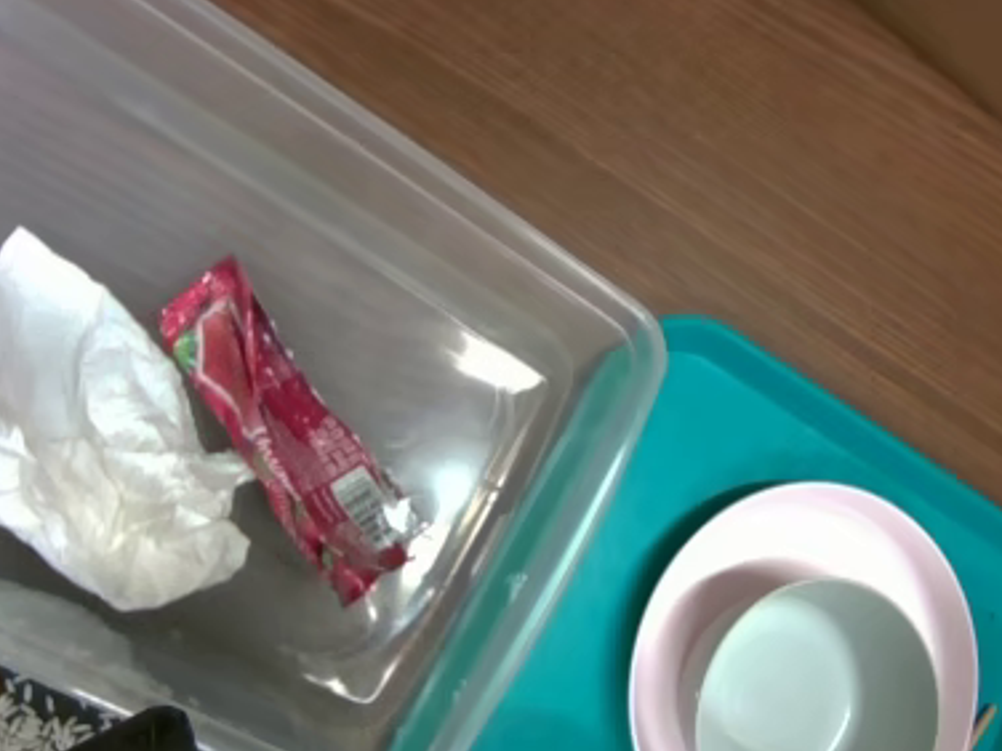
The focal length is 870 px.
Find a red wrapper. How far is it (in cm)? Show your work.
Location: (339, 504)
Edge pixels: (187, 293), (386, 570)
Span in the image = √((386 - 187)² + (570 - 293)²) = 341 px
True span ≈ 12.7 cm
Distance from the camera = focal length · true span / span in the image = 870 · 12.7 / 341 = 32.4 cm
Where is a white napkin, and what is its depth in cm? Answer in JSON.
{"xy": [43, 435], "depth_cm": 28.4}
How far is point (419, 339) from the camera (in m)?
0.368
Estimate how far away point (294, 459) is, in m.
0.326
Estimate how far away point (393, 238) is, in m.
0.360
